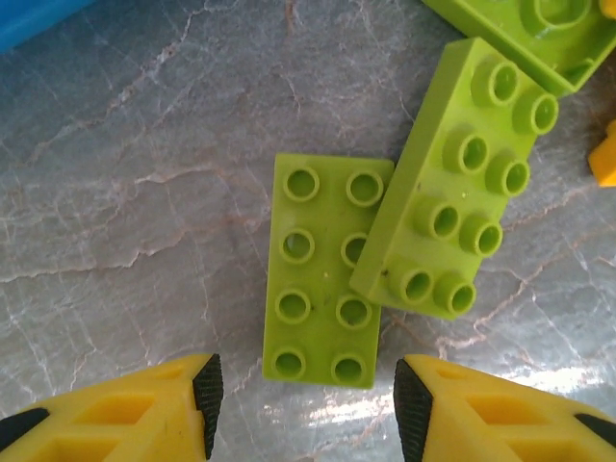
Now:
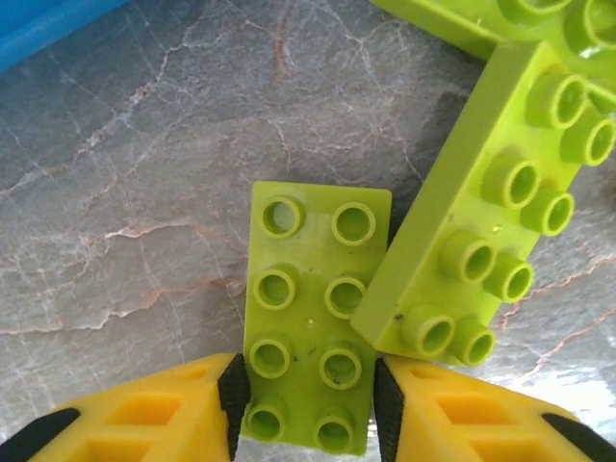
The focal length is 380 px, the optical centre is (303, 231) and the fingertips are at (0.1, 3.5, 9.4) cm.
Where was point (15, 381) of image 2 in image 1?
[54, 316]
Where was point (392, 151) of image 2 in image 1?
[389, 100]
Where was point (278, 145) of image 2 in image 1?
[289, 97]
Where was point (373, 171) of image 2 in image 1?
[373, 118]
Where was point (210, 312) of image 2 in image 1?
[229, 248]
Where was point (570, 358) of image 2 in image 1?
[548, 281]
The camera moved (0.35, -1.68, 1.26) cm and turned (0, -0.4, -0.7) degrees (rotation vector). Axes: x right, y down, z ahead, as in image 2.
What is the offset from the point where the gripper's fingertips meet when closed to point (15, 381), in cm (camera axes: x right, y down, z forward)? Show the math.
In image 1: (54, 316)
Lens distortion: small
Corrected for the turn = (54, 316) rotated by (0, 0.4, 0.7) degrees = (57, 313)
Parallax in y = 313 - 381 = -68 px
Pixels from centre = 313 - 231 = 82 px
Depth = (focal length * move down - pixels from centre * move ahead) / parallax = (380 * (-1.68) - 82 * 1.26) / (-68) = (-638.4 - 103.32) / (-68) = -741.72 / (-68) = 10.9 cm
Right of the camera = (x - centre x) * depth / focal length = (15 - 303) * 10.9 / 380 = -8.3 cm
Down from the camera = (y - centre y) * depth / focal length = (381 - 231) * 10.9 / 380 = 4.3 cm
Offset = (right, down, depth) - fingertips = (-8.3, 4.3, 10.9) - (0.1, 3.5, 9.4) = (-8.4, 0.8, 1.5) cm
Between the fingers? no
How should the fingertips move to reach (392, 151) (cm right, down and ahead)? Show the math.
In image 1: (389, 100)
Lens distortion: small
Corrected for the turn = (389, 100) rotated by (0, 0.4, 0.7) degrees = (393, 101)
Parallax in y = 101 - 151 = -50 px
Pixels from centre = 101 - 231 = -130 px
Depth = (focal length * move down - pixels from centre * move ahead) / parallax = (380 * (-1.68) - (-130) * 1.26) / (-50) = (-638.4 - (-163.8)) / (-50) = -474.6 / (-50) = 9.5 cm
Right of the camera = (x - centre x) * depth / focal length = (392 - 303) * 9.5 / 380 = 2.2 cm
Down from the camera = (y - centre y) * depth / focal length = (151 - 231) * 9.5 / 380 = -2.0 cm
Offset = (right, down, depth) - fingertips = (2.2, -2.0, 9.5) - (0.1, 3.5, 9.4) = (2.1, -5.5, 0.1) cm
Between the fingers? no
